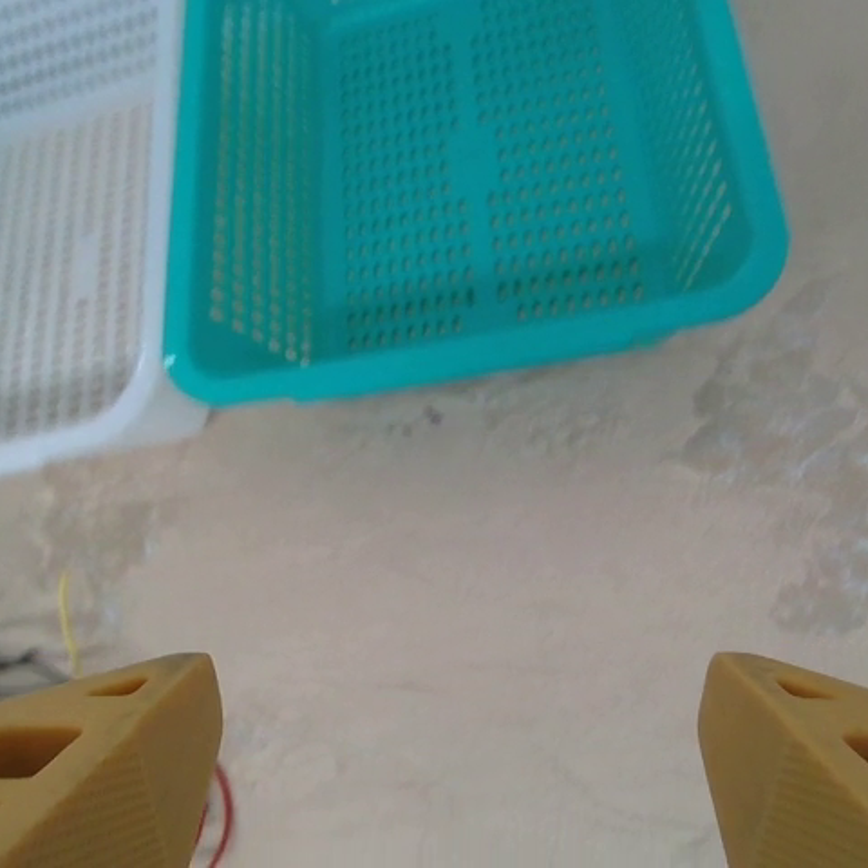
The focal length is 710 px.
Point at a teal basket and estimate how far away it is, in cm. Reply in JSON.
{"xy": [429, 190], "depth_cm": 43.1}
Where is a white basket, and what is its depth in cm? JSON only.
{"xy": [31, 109], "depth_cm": 52.2}
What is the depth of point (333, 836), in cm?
33.9
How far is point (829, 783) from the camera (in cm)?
6.4
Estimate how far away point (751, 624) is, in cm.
32.1
